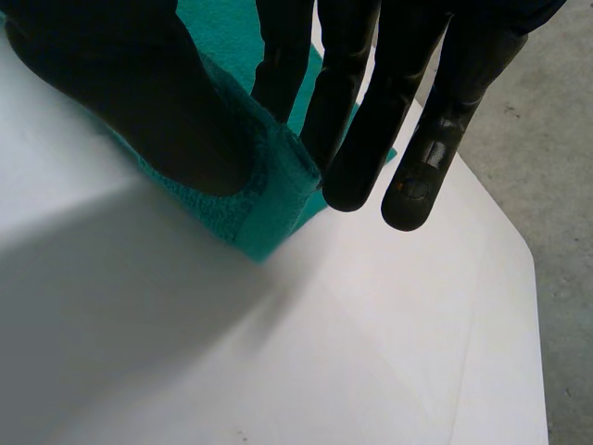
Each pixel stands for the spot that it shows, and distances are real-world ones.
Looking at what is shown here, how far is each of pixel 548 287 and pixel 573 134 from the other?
286 millimetres

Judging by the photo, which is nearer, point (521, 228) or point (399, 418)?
point (399, 418)

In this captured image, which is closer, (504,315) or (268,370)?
(268,370)

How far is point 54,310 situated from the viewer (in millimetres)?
132

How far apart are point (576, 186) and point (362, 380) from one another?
59.7 cm

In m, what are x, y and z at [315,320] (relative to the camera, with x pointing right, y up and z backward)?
(0.013, -0.059, -0.215)

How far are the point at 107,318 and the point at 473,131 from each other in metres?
0.666

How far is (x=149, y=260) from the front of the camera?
0.164 meters

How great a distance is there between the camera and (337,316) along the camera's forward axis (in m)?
0.230

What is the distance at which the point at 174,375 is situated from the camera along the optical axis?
5.88 inches

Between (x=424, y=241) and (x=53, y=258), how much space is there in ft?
1.052

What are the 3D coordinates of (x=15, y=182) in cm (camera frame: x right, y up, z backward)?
(-11.0, 1.5, -14.3)

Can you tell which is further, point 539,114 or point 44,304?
point 539,114

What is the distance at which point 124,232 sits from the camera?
16.2 cm

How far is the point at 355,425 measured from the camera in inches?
7.85

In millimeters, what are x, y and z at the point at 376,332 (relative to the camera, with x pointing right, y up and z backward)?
(57, -76, -247)

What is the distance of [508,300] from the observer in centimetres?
45.1

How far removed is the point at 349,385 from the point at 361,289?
70 mm

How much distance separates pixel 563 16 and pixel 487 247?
0.363m

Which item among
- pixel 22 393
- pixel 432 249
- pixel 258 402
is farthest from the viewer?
pixel 432 249

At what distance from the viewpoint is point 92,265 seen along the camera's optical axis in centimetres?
14.7

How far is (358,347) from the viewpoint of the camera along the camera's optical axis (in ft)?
0.748

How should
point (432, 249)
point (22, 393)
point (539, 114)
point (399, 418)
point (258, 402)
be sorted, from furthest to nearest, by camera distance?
1. point (539, 114)
2. point (432, 249)
3. point (399, 418)
4. point (258, 402)
5. point (22, 393)
